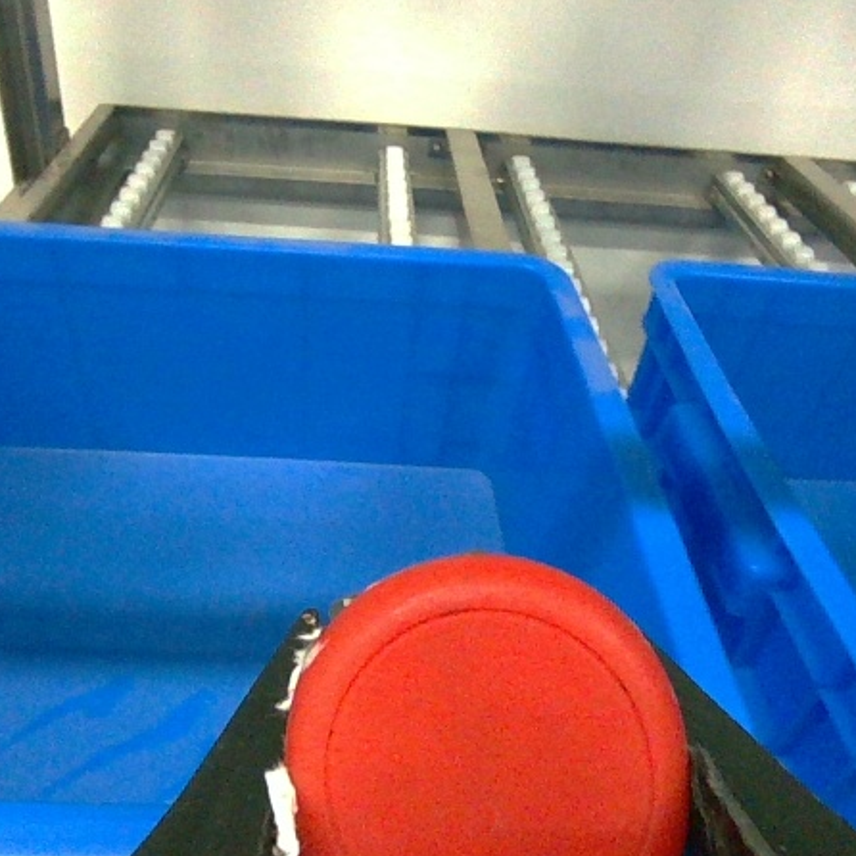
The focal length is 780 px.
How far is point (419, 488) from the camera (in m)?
0.510
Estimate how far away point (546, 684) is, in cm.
6.9
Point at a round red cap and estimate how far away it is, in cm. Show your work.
Position in the image: (490, 749)
Opposite edges: (288, 728), (682, 728)
Apparent size = 682 − 288 = 394 px
Actual size ≈ 3.4 cm
Depth = focal length × actual size ÷ apparent size = 780 × 3.4 ÷ 394 = 6.7 cm
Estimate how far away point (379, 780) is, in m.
0.067
